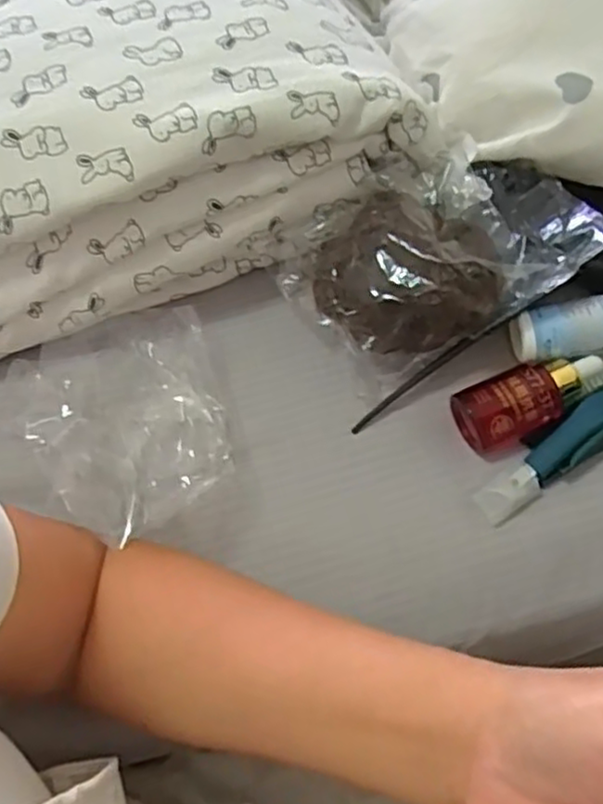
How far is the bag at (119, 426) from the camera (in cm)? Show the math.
Edges: (86, 329), (164, 524)
True size ~ 12.0 cm
Size in pixels = sqrt((164 - 86)**2 + (524 - 329)**2) = 210 px
Focal length ~ 700 px
Distance from the camera = focal length * true size / size in pixels = 700 * 12.0 / 210 = 40.0 cm
